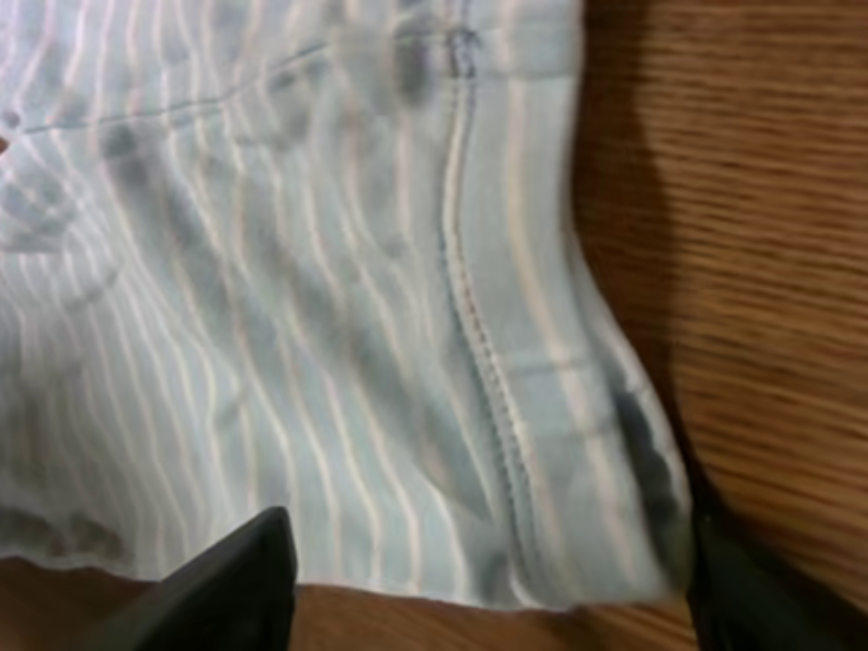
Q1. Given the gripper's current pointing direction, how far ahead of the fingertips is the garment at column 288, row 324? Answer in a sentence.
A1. Along the gripper's pointing direction, the garment lies ahead of the fingertips by 4.0 centimetres.

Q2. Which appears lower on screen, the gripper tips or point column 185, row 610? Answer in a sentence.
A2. Point column 185, row 610 is lower in the picture.

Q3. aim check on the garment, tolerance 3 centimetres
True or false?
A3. false

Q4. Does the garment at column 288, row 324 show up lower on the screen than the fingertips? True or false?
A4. False.

